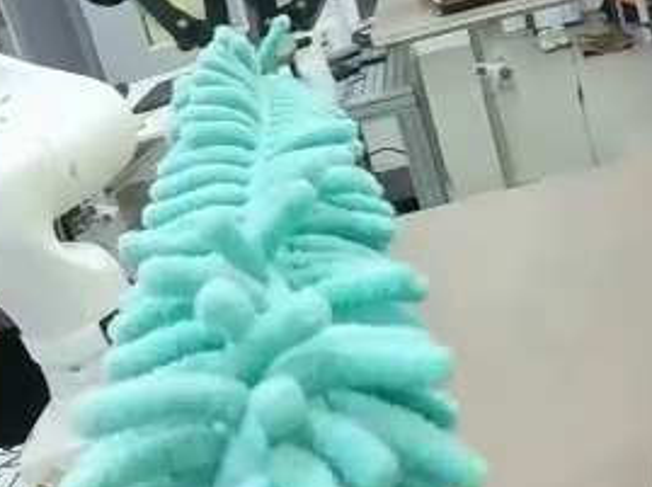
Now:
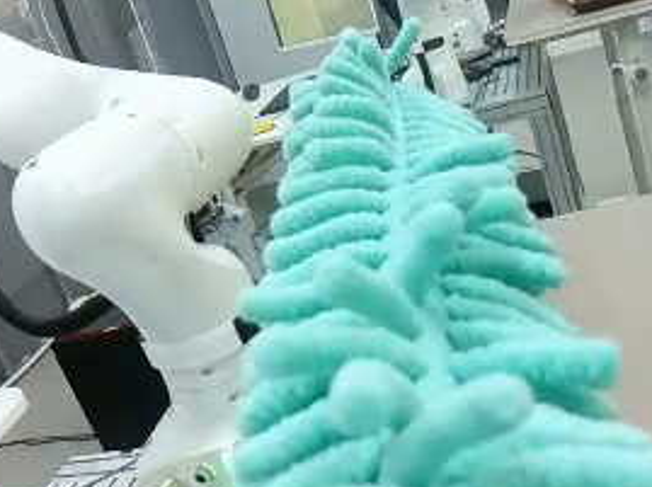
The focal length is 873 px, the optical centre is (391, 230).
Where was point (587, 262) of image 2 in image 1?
[446, 250]
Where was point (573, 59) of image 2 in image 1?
[440, 57]
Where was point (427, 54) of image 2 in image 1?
[296, 53]
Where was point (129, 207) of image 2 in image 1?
[10, 206]
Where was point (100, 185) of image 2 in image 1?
out of view
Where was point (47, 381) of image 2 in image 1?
out of view
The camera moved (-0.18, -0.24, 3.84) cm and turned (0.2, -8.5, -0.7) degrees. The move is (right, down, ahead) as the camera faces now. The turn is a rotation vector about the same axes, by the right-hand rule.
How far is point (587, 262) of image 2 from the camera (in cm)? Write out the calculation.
In image 1: (446, 250)
Lens distortion: small
Corrected for the turn = (446, 250) rotated by (-0.2, 8.5, 0.7) degrees = (578, 255)
Shift in x = 578 − 587 = -9 px, too small to triangulate
Estimated depth ≈ 77.4 cm
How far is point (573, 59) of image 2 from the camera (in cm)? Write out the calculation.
In image 1: (440, 57)
Lens distortion: small
Corrected for the turn = (440, 57) rotated by (-0.2, 8.5, 0.7) degrees = (574, 58)
Shift in x = 574 − 573 = 1 px, too small to triangulate
Estimated depth ≈ 420.7 cm
